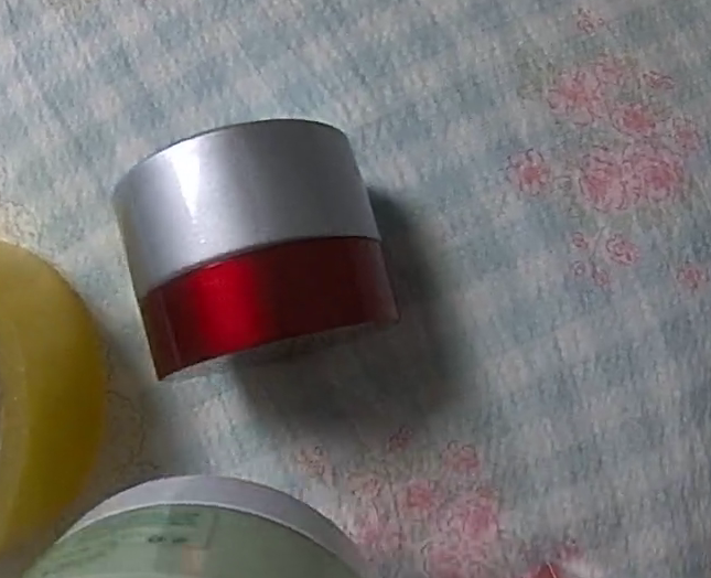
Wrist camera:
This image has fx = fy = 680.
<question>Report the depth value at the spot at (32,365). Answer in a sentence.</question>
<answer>The spot at (32,365) lies at roughly 5.3 in from the camera.</answer>
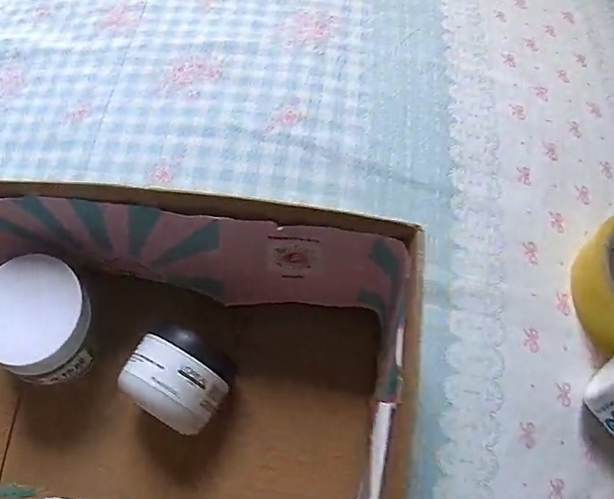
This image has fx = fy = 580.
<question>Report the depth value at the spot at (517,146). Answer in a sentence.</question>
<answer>The spot at (517,146) lies at roughly 16.5 in from the camera.</answer>
